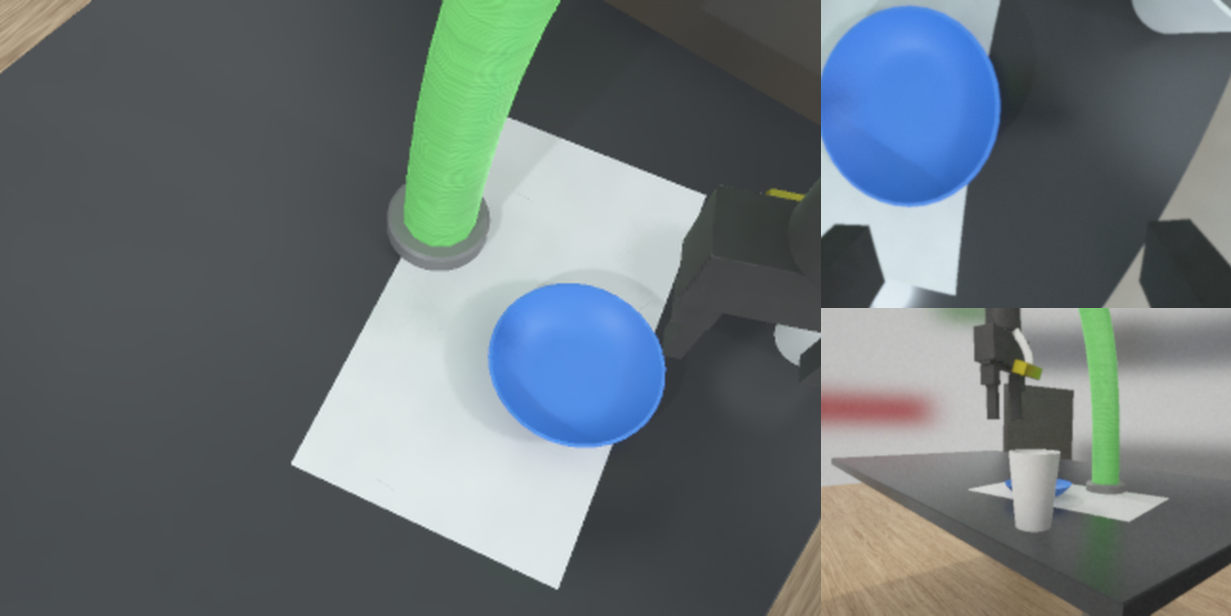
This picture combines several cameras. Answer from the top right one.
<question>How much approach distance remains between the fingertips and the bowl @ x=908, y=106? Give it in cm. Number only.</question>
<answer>15.7</answer>
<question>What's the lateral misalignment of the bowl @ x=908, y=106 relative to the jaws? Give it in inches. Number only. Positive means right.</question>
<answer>-3.5</answer>
